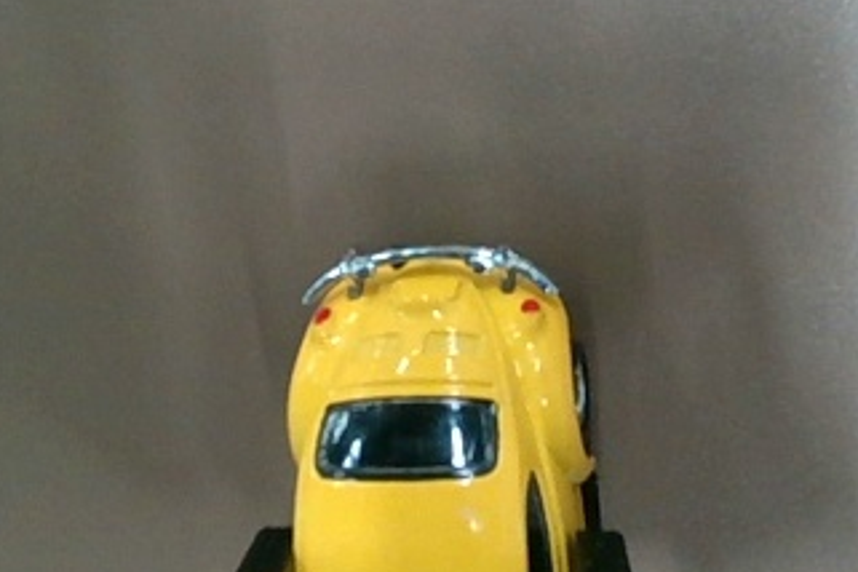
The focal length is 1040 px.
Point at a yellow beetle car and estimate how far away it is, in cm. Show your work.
Location: (437, 402)
Endpoints: (295, 534), (573, 534)
Size in the image = 573 - 295 = 278 px
True size ≈ 3.9 cm
Depth = focal length · true size / size in the image = 1040 · 3.9 / 278 = 14.6 cm
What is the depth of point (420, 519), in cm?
13.8
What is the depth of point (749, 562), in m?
0.168
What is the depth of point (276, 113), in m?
0.171
